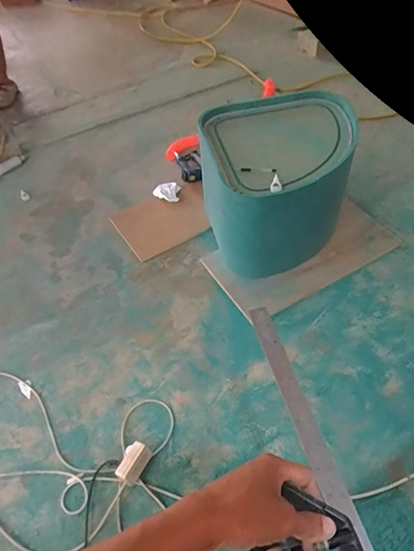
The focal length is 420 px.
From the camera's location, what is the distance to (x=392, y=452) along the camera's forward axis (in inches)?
47.09

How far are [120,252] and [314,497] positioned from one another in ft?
4.68

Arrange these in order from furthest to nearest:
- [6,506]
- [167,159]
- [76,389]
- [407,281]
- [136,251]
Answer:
[167,159]
[136,251]
[407,281]
[76,389]
[6,506]

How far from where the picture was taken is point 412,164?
77.82 inches

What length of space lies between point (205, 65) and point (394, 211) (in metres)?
1.51

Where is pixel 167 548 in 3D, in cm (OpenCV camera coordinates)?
(-3.0, 21.1, 32.7)

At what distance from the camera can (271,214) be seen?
135.1 cm

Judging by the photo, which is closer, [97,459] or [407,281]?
[97,459]

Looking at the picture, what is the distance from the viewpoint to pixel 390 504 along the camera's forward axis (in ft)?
3.64

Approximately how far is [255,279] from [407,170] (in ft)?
3.27

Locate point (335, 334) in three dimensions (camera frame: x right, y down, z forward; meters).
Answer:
(0.436, 0.200, 1.438)

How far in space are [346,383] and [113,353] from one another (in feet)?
2.57

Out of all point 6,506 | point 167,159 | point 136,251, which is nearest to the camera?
point 6,506

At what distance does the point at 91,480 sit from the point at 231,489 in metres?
0.99

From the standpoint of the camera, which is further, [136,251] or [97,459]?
[136,251]

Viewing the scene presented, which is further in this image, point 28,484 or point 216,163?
point 216,163

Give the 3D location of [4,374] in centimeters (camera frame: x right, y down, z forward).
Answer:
(-68.4, 33.5, 143.0)

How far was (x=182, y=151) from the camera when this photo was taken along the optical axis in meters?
2.01

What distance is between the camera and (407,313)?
1477 mm

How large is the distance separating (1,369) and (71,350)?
0.24 m

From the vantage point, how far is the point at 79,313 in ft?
5.15

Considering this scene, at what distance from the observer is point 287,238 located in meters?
1.43

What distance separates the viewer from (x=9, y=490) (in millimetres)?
1199
